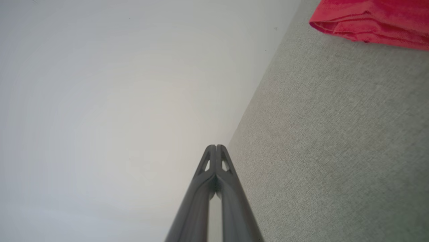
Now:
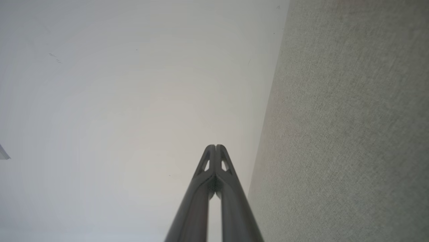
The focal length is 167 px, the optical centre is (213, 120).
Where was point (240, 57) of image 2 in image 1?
[230, 62]
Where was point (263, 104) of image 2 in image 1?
[239, 111]
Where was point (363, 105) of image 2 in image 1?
[326, 131]
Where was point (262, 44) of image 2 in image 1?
[253, 57]
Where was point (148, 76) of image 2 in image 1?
[135, 52]
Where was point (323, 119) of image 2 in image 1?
[292, 136]
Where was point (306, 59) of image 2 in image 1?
[290, 82]
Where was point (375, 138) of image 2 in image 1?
[329, 159]
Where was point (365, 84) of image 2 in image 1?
[332, 115]
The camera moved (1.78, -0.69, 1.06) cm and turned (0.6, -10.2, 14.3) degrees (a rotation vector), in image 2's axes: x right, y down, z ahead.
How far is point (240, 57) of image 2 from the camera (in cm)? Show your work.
In image 1: (230, 62)
Lens distortion: small
Without the rotation = (230, 62) rotated by (-0.6, 10.2, -14.3) degrees = (245, 56)
Parallax in x = 245 - 240 = 5 px, too small to triangulate
Depth ~ 53.0 cm
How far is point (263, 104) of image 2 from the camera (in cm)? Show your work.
In image 1: (239, 111)
Lens distortion: small
Without the rotation = (239, 111) rotated by (-0.6, 10.2, -14.3) degrees = (267, 102)
Parallax in x = 267 - 263 = 4 px, too small to triangulate
Depth ~ 61.0 cm
